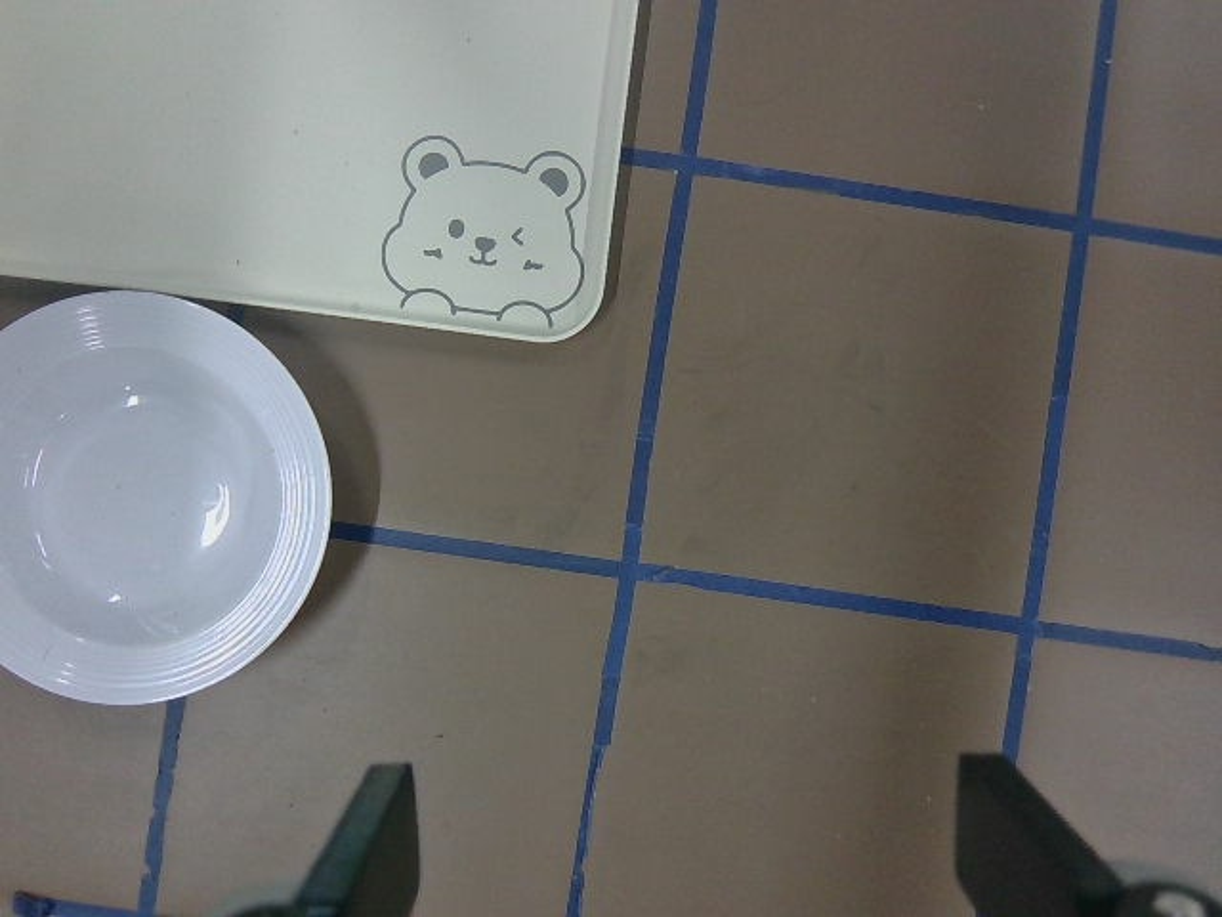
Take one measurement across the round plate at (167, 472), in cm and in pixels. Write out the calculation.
Actual span ≈ 22.0 cm
Edge pixels: (165, 297), (165, 698)
Span in the image = 698 − 297 = 401 px
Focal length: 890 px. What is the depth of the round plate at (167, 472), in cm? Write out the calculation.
Distance from the camera = focal length × actual span ÷ span in the image = 890 × 22.0 ÷ 401 = 48.8 cm
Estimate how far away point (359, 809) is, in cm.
12.9
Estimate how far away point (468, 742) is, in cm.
51.5
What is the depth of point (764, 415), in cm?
51.7
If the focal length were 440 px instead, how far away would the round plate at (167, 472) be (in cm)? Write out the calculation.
Distance from the camera = focal length × actual span ÷ span in the image = 440 × 22.0 ÷ 401 = 24.1 cm
